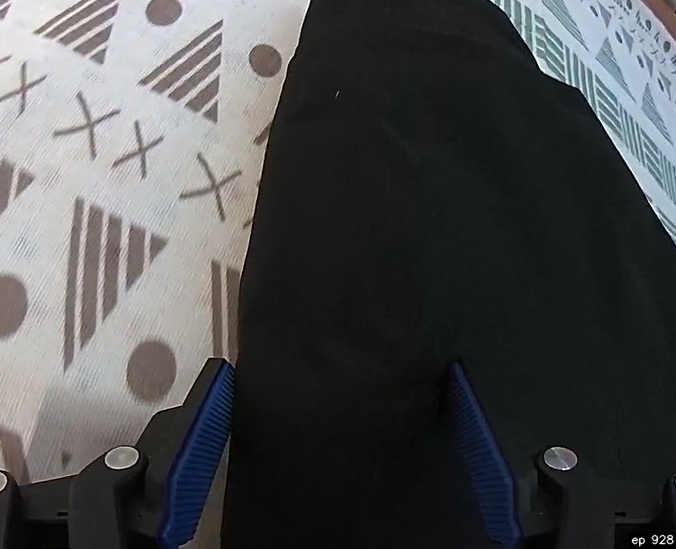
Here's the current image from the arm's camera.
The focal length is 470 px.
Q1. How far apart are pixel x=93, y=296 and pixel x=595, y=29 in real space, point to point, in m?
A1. around 0.472 m

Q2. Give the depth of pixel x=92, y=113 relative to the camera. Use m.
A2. around 0.126 m

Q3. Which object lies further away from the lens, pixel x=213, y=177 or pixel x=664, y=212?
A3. pixel x=664, y=212

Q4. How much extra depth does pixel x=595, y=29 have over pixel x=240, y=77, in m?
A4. around 0.202 m

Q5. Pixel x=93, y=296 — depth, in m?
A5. around 0.117 m

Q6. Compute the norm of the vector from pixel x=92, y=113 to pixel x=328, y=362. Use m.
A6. around 0.106 m

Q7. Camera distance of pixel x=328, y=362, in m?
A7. around 0.130 m

